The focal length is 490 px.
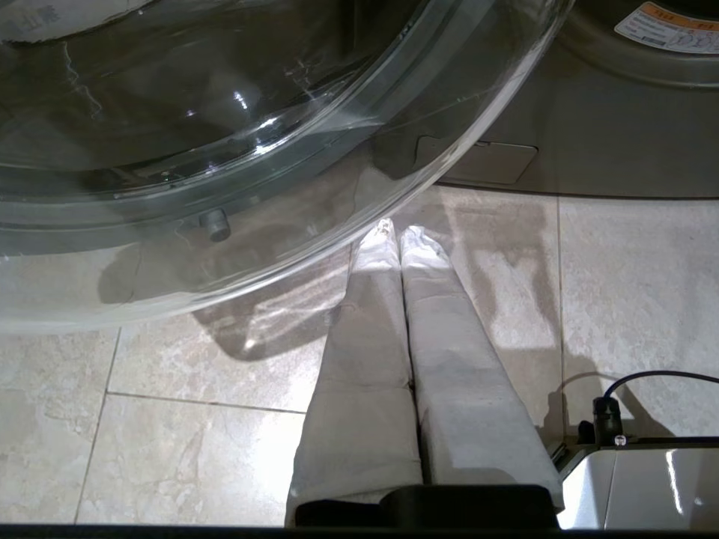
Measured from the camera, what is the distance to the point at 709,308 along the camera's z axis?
779mm

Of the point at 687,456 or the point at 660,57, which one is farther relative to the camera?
the point at 660,57

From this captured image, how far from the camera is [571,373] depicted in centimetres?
74.1

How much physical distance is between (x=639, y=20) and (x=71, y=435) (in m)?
0.888

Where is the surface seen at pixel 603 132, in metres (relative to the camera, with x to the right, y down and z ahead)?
(0.323, -0.183, 0.651)

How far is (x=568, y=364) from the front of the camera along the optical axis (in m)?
0.746

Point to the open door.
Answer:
(173, 113)

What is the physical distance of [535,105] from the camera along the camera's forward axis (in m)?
0.609

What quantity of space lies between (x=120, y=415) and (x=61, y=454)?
9.4cm

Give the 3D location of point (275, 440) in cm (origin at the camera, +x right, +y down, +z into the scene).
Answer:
(-12.3, 24.7, 69.5)

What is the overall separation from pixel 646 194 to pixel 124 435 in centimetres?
90.1

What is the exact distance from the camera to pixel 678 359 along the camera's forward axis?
29.61 inches

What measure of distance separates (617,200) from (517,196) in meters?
0.173

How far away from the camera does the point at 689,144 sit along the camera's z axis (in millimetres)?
669

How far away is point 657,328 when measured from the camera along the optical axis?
76.8 cm

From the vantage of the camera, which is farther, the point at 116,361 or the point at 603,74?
the point at 116,361

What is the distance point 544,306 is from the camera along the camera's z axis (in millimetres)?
775

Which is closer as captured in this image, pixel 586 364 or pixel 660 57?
pixel 660 57
